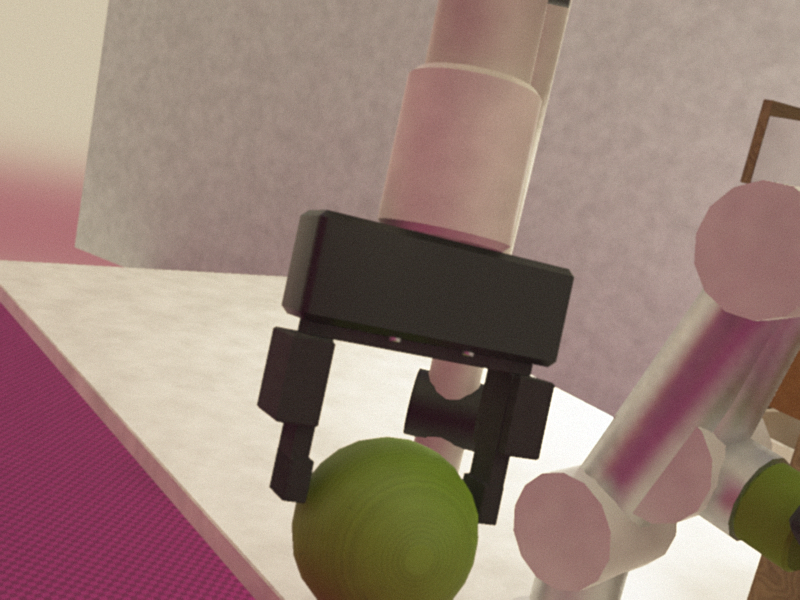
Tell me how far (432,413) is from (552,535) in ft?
0.457

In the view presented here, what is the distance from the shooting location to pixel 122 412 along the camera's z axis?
118.7 cm

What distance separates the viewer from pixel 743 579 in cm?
109.2

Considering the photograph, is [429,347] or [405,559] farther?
[429,347]

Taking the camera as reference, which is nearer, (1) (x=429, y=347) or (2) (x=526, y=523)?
(1) (x=429, y=347)

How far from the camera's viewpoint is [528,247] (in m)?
3.904

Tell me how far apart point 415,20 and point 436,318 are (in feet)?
12.891

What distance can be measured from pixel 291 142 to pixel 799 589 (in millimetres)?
3882

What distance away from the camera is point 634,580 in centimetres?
103.2

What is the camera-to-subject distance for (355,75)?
4.313 metres

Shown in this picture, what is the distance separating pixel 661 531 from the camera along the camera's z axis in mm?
789

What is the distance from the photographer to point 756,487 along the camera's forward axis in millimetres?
696

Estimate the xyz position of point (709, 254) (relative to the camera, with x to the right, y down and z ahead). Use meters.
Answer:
(0.220, -0.032, 0.675)

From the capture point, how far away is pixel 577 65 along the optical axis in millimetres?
3735

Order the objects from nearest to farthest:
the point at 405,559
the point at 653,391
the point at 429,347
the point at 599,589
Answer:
the point at 405,559
the point at 429,347
the point at 653,391
the point at 599,589

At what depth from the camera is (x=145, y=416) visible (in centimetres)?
119.0

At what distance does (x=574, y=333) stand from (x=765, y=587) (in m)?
2.904

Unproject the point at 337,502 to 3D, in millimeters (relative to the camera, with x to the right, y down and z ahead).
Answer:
(-24, 79, 369)

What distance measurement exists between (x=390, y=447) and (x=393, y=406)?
3.427 ft

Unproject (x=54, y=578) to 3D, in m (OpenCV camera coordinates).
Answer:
(-0.803, 0.648, 2.209)

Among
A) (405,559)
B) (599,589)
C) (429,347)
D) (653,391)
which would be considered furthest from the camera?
(599,589)

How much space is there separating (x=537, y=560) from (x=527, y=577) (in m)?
0.217

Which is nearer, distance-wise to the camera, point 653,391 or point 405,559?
point 405,559
